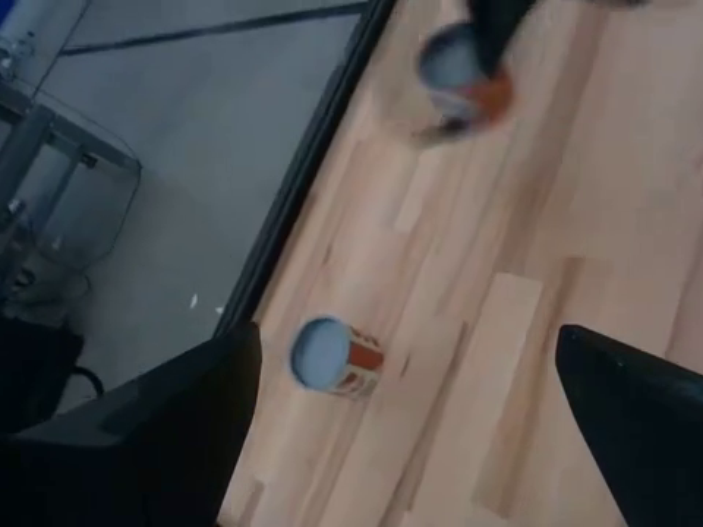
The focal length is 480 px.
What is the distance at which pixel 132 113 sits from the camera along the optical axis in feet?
10.238

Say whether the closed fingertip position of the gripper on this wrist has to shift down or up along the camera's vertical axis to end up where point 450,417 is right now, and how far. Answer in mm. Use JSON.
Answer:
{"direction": "down", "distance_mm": 103}

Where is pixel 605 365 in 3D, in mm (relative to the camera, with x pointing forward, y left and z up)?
(86, -47, -19)

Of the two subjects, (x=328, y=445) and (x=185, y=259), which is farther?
(x=185, y=259)

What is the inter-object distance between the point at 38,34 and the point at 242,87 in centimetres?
339.5

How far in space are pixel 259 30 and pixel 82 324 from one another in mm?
1850

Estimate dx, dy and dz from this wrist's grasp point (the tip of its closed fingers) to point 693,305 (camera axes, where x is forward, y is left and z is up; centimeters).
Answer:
(20.2, -21.9, -0.8)

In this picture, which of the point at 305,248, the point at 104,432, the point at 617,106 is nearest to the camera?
the point at 104,432

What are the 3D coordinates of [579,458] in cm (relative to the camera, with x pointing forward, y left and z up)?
(31.3, -15.6, -13.4)

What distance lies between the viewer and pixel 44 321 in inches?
101.81

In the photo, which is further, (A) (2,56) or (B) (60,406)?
(A) (2,56)

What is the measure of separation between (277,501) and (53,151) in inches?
117.66

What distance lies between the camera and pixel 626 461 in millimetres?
80

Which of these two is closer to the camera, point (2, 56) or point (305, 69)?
point (305, 69)

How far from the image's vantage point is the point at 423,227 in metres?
0.457

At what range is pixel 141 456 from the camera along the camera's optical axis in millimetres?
62

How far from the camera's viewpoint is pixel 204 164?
2441mm

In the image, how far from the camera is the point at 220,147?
95.43 inches

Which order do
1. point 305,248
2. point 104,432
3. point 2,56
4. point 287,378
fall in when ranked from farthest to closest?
point 2,56 → point 305,248 → point 287,378 → point 104,432

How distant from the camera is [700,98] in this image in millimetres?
359

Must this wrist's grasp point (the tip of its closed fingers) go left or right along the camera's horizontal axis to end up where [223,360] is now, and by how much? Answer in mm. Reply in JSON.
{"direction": "left", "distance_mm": 38}

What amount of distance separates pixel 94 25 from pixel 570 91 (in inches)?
193.52

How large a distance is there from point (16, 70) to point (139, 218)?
298.7 cm

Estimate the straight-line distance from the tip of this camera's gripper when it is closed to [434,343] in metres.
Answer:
0.305

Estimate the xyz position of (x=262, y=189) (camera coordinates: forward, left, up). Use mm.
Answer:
(2116, 387, 325)

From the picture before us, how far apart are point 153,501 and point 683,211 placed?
0.390m

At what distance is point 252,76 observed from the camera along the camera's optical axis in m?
2.547
